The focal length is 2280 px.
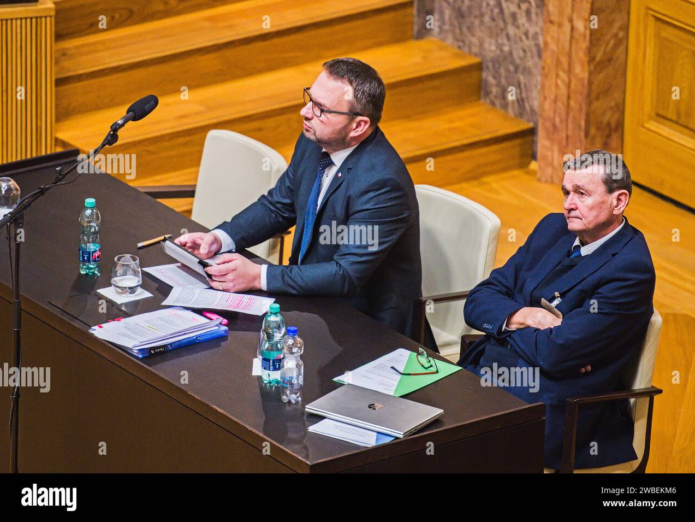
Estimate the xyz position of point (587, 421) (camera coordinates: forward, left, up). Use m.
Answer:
(6.41, -0.67, -0.45)

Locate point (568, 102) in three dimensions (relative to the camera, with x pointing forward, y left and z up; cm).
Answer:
(1229, -119, 85)

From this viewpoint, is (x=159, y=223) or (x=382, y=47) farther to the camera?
(x=382, y=47)

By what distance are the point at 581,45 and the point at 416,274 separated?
475cm

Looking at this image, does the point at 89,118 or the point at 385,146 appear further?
the point at 89,118

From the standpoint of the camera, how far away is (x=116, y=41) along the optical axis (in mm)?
11962

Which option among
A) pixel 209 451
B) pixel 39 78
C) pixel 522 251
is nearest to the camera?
pixel 209 451

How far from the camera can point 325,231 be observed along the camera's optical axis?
7.37 metres

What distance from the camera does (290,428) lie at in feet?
17.6

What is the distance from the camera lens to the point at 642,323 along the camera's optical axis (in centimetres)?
633

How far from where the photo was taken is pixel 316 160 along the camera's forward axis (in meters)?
7.50

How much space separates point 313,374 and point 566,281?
1025 mm

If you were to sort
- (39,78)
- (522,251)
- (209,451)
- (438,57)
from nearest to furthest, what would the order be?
(209,451) < (522,251) < (39,78) < (438,57)

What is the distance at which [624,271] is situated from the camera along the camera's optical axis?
6308 mm

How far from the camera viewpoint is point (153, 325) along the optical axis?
6.27 meters

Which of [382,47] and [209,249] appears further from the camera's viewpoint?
[382,47]

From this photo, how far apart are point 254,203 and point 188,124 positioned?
353cm

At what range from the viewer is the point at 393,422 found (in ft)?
17.6

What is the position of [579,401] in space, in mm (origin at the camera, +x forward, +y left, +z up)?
(6039, -613, -371)

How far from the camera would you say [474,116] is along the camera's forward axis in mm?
13054

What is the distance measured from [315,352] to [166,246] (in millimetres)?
1323

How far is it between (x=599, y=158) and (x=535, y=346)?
567 mm

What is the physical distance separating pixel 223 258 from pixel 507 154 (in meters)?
6.10
